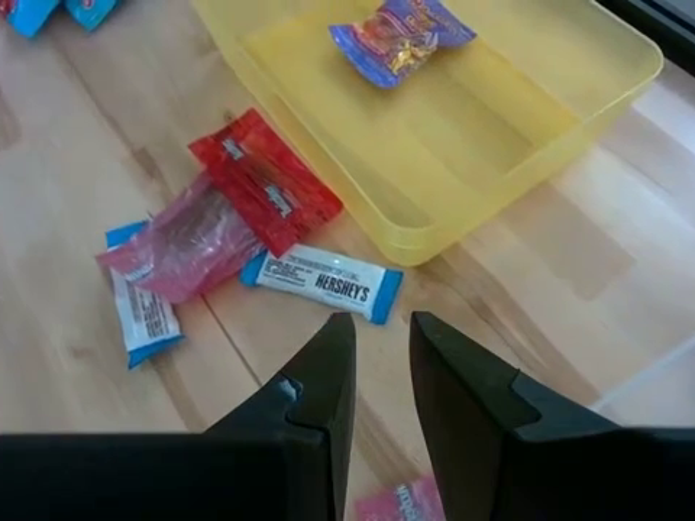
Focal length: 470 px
The approach-axis offset between the TCP and the blue-and-white bar near (320, 278) is 15.5 cm.
The lateral move that lines the hand up with the blue-and-white bar near (320, 278) is 2.8 cm left.
